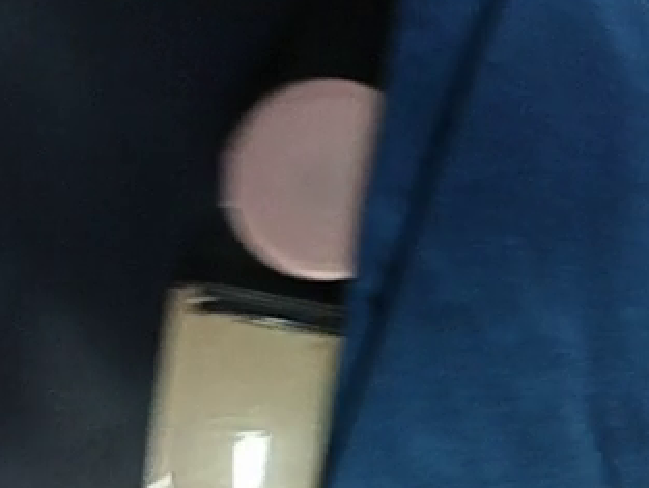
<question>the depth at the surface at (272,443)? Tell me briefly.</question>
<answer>The estimated depth of the surface at (272,443) from the camera is 7.8 in.</answer>
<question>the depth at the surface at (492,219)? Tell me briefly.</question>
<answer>The estimated depth of the surface at (492,219) from the camera is 7.4 in.</answer>
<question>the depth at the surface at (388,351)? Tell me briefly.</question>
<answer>The estimated depth of the surface at (388,351) from the camera is 7.2 in.</answer>
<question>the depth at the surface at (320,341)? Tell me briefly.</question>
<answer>The estimated depth of the surface at (320,341) from the camera is 7.7 in.</answer>
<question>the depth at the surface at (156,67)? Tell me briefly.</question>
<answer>The estimated depth of the surface at (156,67) from the camera is 6.9 in.</answer>
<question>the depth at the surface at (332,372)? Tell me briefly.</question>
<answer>The estimated depth of the surface at (332,372) from the camera is 7.3 in.</answer>
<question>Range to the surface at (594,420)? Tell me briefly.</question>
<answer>Looking through the camera, the surface at (594,420) is about 7.5 in away.</answer>
